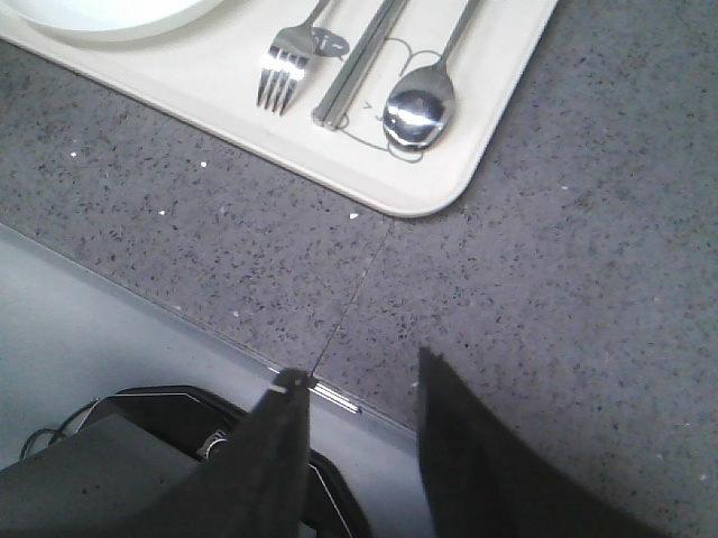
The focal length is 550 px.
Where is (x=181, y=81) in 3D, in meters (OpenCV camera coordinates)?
(-0.101, -0.101, 0.321)

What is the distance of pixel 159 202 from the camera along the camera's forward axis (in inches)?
11.78

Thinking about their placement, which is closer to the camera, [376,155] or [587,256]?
[587,256]

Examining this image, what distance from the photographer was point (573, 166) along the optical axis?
299 mm

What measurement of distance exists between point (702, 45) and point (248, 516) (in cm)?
36.7

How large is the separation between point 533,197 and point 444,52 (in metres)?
0.10

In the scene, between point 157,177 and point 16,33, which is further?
point 16,33

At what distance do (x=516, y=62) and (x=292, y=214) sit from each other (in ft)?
0.51

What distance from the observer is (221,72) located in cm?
32.3

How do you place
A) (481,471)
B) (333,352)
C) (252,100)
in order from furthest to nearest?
(252,100) → (333,352) → (481,471)

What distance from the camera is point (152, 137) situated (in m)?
0.31

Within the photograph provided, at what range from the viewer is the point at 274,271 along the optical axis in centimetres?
28.5

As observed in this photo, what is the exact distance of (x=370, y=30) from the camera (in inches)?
12.94

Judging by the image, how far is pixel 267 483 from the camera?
0.07 m

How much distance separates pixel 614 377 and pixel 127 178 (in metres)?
0.27

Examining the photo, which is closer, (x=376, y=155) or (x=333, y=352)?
(x=333, y=352)

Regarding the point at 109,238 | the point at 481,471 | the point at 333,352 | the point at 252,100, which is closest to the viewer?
the point at 481,471

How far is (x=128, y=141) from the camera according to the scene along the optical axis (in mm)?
311

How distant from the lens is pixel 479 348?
27.0 cm

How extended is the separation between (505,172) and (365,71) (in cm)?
10.0

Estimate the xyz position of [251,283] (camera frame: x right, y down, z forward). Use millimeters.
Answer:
(-53, 14, 283)

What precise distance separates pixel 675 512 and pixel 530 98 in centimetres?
21.8

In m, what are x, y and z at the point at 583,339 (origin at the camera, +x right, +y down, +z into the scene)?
(0.111, 0.040, 0.270)
